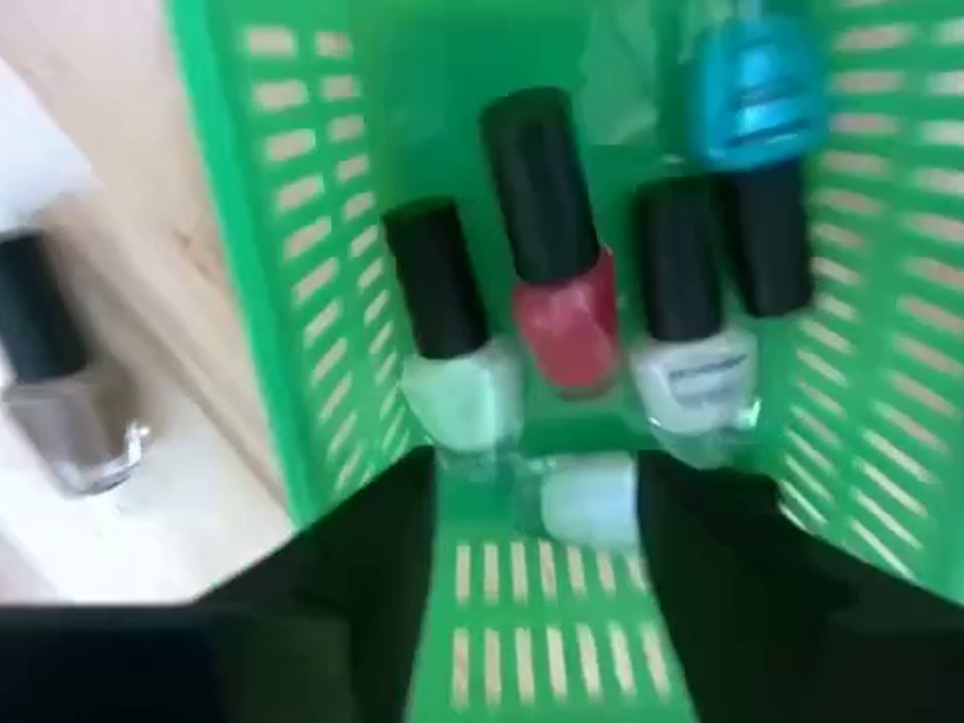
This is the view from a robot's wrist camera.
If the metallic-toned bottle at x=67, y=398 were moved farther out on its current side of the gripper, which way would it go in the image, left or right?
Left

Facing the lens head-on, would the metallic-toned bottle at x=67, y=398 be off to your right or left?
Right

